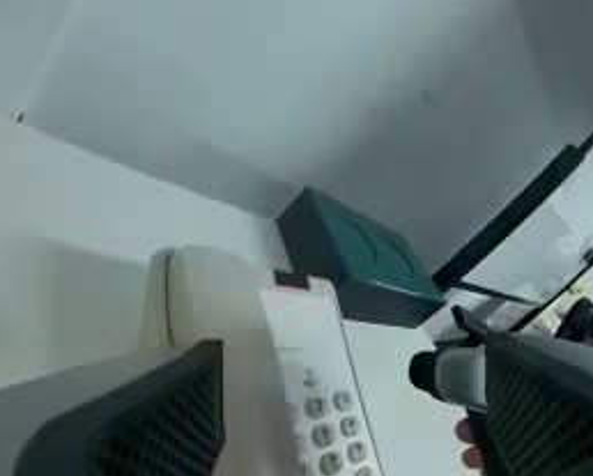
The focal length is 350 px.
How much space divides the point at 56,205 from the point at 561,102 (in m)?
1.053

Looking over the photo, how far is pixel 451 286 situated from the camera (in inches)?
18.94

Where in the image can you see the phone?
(311, 433)

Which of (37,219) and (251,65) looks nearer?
(37,219)

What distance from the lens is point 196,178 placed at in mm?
570

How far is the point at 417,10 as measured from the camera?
1.459ft

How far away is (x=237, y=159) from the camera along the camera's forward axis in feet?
1.860

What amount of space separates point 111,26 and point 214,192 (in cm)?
31.2

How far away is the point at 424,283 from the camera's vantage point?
1.503 ft

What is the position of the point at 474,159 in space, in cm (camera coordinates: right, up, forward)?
(43.6, 18.5, 76.2)

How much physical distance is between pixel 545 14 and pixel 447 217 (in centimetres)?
57.5

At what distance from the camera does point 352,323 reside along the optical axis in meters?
0.414

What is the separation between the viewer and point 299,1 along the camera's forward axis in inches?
15.67

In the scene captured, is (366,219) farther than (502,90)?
No

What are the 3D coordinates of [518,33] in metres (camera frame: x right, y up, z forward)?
(0.432, 0.397, 0.517)

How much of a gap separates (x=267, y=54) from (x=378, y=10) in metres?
0.179

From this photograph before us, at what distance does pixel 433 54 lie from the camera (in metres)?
0.512

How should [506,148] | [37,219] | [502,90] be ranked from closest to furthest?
[37,219]
[502,90]
[506,148]
